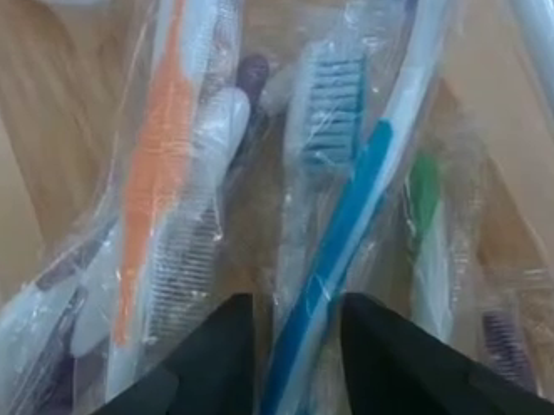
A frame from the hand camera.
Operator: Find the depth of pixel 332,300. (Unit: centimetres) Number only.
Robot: 11.3
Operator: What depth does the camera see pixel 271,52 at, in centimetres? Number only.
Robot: 13.0
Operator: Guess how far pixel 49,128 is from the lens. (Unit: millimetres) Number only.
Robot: 123
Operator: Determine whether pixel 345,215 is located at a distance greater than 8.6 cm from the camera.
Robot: yes
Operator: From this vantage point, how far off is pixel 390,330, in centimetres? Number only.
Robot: 8.7
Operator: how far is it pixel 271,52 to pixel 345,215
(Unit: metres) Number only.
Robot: 0.044
